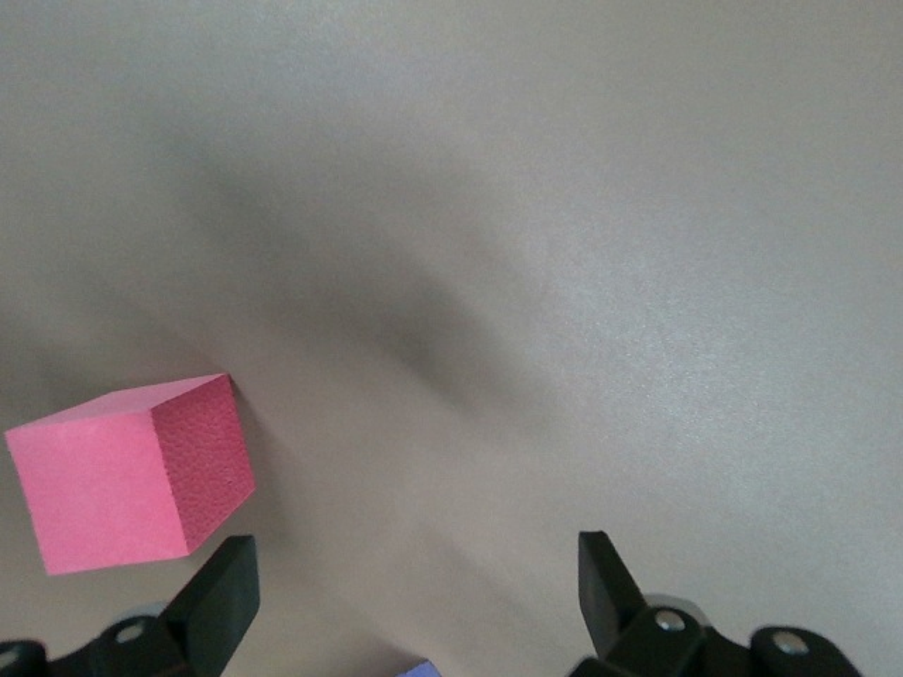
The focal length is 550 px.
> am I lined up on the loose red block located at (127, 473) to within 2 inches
no
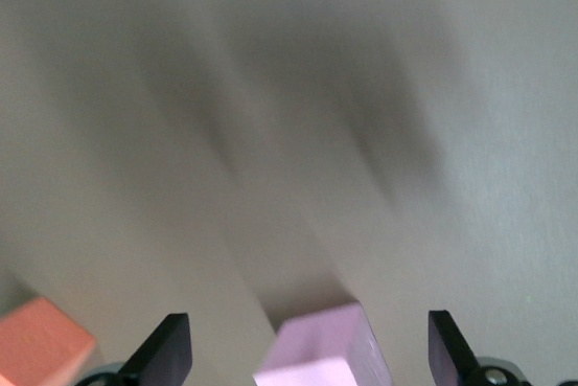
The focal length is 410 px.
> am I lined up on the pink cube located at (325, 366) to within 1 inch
no
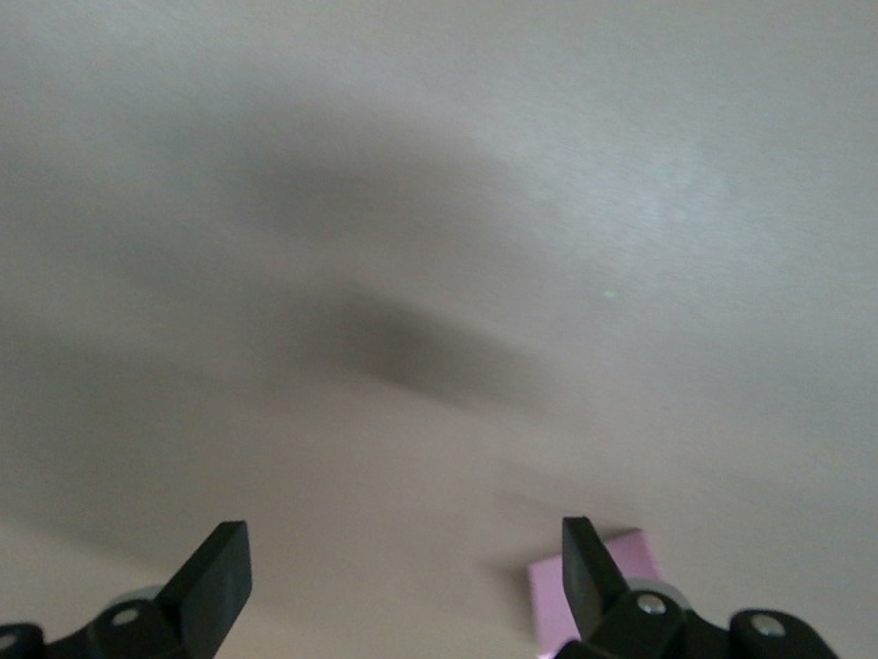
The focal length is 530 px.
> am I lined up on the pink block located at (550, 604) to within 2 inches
no
